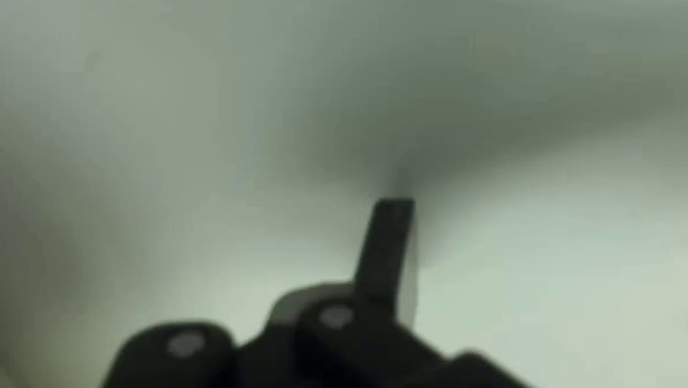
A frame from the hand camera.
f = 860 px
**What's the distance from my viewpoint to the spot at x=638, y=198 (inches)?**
6.3 inches or so.

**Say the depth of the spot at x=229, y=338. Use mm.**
Roughly 117 millimetres.

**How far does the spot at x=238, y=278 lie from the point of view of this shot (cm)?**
Depth: 17.3 centimetres.

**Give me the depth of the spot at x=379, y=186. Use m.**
Depth: 0.163 metres.

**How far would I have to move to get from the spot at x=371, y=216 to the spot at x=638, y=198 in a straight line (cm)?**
Just about 5.2 centimetres.

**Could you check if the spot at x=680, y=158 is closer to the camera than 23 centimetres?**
Yes.

